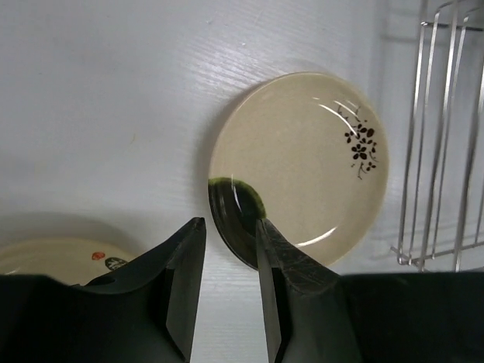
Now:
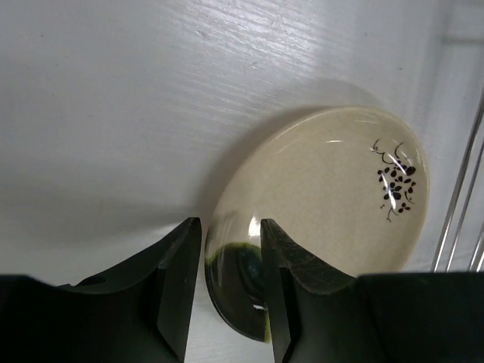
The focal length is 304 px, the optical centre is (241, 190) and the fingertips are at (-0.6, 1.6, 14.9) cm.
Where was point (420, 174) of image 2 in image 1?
[378, 135]
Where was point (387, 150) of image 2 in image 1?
[349, 114]
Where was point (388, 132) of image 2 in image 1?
[347, 97]
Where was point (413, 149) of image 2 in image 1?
[369, 112]
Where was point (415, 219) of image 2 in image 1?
[380, 175]
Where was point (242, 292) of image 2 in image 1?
[238, 223]
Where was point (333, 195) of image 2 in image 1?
[309, 150]
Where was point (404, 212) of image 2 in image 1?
[371, 170]
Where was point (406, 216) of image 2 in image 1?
[373, 174]
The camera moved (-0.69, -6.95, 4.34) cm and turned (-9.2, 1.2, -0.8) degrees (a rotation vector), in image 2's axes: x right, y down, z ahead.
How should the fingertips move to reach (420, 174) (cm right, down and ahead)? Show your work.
Same point in image 1: (378, 135)
Lens distortion: small
Corrected for the turn = (378, 135) rotated by (9.2, -1.2, 0.8) degrees = (377, 85)
Shift in y = 85 - 174 = -89 px
Pixels from centre = 85 - 190 = -105 px
Depth = (focal length · move down - pixels from centre · move ahead) / shift = (304 · (-6.95) - (-105) · 4.34) / (-89) = (-2112.8 - (-455.7)) / (-89) = -1657.1 / (-89) = 18.6 cm
Right of the camera = (x - centre x) · depth / focal length = (420 - 241) · 18.6 / 304 = 11.0 cm
Down from the camera = (y - centre y) · depth / focal length = (174 - 190) · 18.6 / 304 = -1.0 cm
From the fingertips = (right, down, depth) - fingertips = (11.0, -1.0, 18.6) - (-0.6, 1.6, 14.9) = (11.6, -2.6, 3.7) cm
Between the fingers? no
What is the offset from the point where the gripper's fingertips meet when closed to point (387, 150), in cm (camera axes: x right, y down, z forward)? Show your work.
Same point in image 1: (349, 114)
Lens distortion: small
Corrected for the turn = (349, 114) rotated by (9.2, -1.2, 0.8) degrees = (349, 62)
Shift in y = 62 - 150 = -88 px
Pixels from centre = 62 - 190 = -128 px
Depth = (focal length · move down - pixels from centre · move ahead) / shift = (304 · (-6.95) - (-128) · 4.34) / (-88) = (-2112.8 - (-555.52)) / (-88) = -1557.28 / (-88) = 17.7 cm
Right of the camera = (x - centre x) · depth / focal length = (387 - 241) · 17.7 / 304 = 8.5 cm
Down from the camera = (y - centre y) · depth / focal length = (150 - 190) · 17.7 / 304 = -2.3 cm
From the fingertips = (right, down, depth) - fingertips = (8.5, -2.3, 17.7) - (-0.6, 1.6, 14.9) = (9.1, -3.9, 2.8) cm
Between the fingers? no
